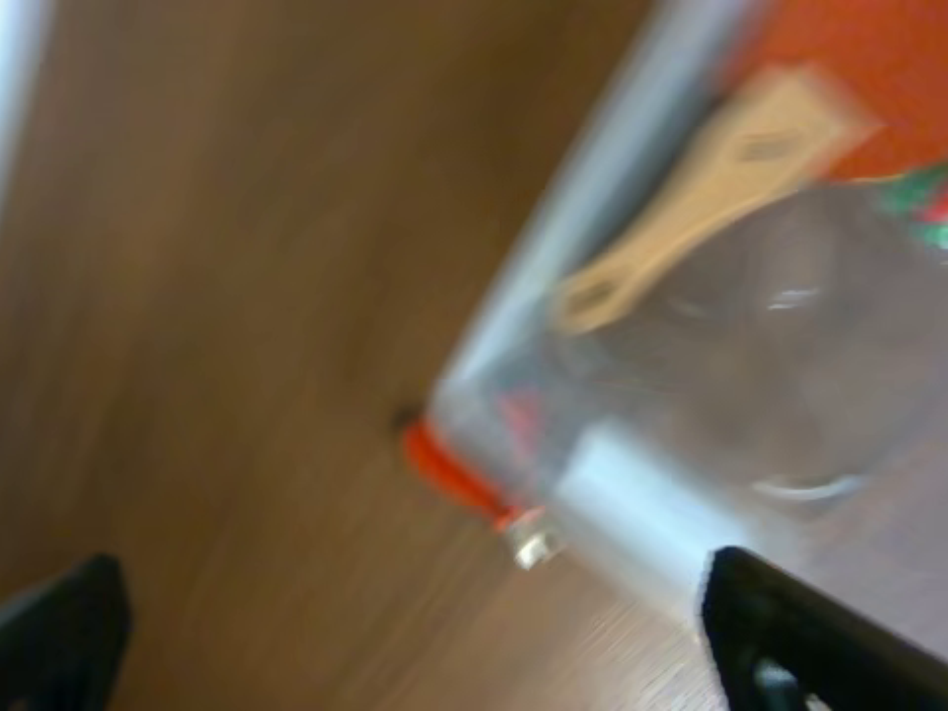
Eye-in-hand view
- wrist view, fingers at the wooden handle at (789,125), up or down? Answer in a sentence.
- In image space, the end effector points at the wooden handle after moving up.
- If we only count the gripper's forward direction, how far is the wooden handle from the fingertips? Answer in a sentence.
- To be level with the wooden handle, the gripper must still advance 16.7 cm.
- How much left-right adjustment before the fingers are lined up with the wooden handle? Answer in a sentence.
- Compared with the fingertips, the wooden handle sits off to the side by 13.0 cm to the right.
